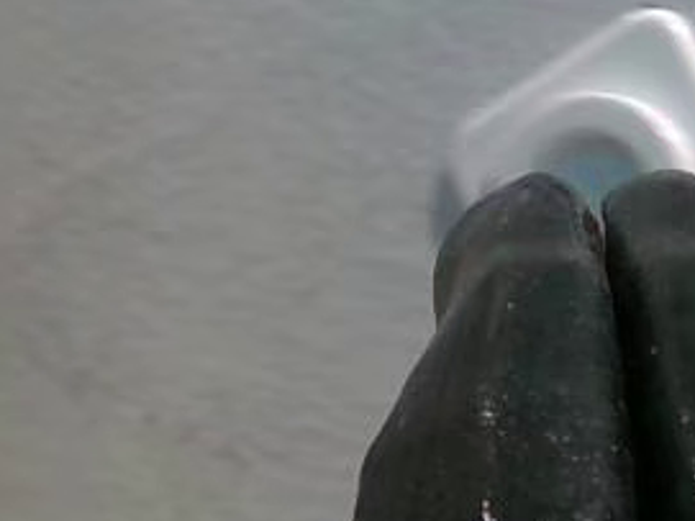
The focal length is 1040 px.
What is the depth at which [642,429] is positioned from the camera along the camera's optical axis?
6.5 cm

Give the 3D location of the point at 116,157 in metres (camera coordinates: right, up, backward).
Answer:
(-0.045, 0.021, -0.209)

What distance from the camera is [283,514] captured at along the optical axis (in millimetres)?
182

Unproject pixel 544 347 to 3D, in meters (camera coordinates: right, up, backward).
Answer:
(0.013, -0.006, -0.066)

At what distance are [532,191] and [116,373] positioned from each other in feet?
0.416

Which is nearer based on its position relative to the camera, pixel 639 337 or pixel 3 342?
pixel 639 337

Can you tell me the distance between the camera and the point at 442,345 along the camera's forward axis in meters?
0.070

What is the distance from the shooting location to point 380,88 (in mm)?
164

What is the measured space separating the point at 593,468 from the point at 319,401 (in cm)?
11.9

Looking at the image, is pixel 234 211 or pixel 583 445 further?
pixel 234 211

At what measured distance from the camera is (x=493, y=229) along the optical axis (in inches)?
3.50

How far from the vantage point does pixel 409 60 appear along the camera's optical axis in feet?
0.526

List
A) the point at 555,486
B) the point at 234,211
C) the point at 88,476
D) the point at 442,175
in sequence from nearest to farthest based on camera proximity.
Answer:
the point at 555,486
the point at 442,175
the point at 234,211
the point at 88,476

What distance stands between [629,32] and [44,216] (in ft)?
0.454

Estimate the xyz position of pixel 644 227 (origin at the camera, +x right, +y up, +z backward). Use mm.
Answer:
(28, 3, -95)

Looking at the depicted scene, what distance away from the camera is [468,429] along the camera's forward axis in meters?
0.062

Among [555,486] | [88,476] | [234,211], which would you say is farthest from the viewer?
[88,476]

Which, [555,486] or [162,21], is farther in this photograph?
[162,21]

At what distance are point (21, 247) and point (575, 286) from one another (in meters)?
0.179

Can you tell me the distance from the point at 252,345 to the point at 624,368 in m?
0.122

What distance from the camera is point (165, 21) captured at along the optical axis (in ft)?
0.651

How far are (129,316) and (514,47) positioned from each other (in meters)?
0.100

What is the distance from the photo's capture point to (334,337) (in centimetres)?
17.3
